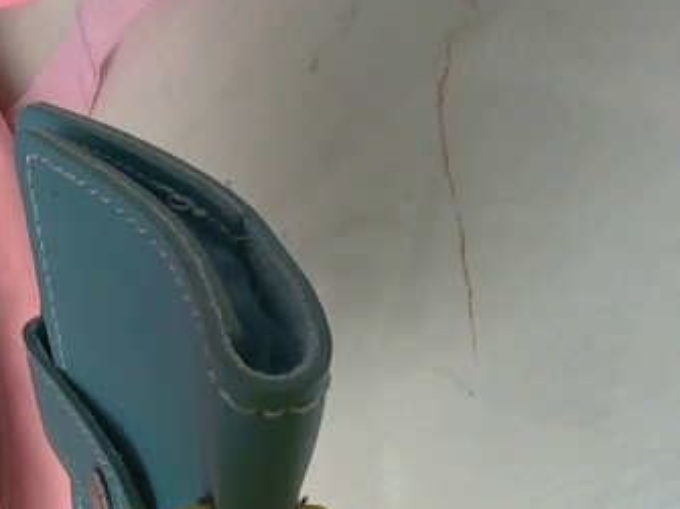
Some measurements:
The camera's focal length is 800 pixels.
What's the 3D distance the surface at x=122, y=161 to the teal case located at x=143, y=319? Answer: 2.1 cm
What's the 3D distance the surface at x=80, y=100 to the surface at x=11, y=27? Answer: 3.9 cm
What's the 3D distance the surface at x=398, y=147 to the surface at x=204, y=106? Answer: 6.1 cm
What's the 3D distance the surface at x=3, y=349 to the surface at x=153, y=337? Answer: 15.4 cm
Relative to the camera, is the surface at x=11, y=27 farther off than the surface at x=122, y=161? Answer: yep
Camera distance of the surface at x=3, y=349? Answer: 23.4 cm
